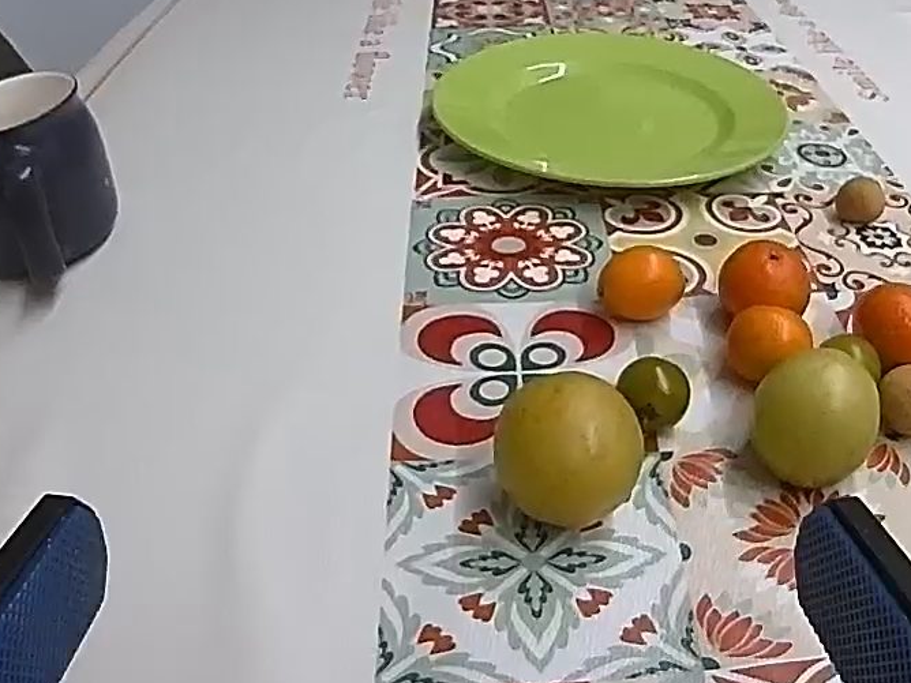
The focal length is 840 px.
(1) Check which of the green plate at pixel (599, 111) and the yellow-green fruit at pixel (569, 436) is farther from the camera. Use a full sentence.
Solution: Of the two, the green plate at pixel (599, 111) and the yellow-green fruit at pixel (569, 436), the farther is the green plate.
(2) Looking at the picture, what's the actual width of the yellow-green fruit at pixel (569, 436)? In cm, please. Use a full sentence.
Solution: A grasp on the yellow-green fruit at pixel (569, 436) requires a jaw opening of about 4.7 cm.
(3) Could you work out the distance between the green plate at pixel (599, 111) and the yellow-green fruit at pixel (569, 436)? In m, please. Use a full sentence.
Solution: The green plate at pixel (599, 111) and the yellow-green fruit at pixel (569, 436) are 0.318 m apart.
